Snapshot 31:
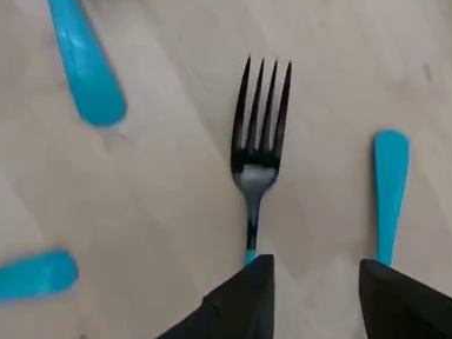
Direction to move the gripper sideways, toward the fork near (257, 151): left.
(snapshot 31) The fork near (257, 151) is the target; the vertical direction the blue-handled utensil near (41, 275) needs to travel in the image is up.
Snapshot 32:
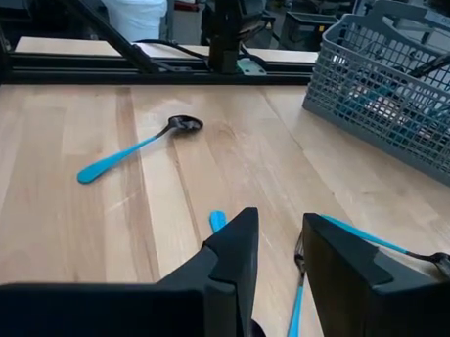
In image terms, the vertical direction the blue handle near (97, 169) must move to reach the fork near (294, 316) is down.
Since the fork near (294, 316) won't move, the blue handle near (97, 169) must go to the right in the image to meet it.
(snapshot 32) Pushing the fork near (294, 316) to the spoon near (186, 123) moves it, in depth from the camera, farther
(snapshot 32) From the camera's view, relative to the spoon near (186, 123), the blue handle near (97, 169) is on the left.
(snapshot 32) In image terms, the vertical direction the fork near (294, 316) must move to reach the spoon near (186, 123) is up.
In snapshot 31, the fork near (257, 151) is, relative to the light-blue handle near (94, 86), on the right.
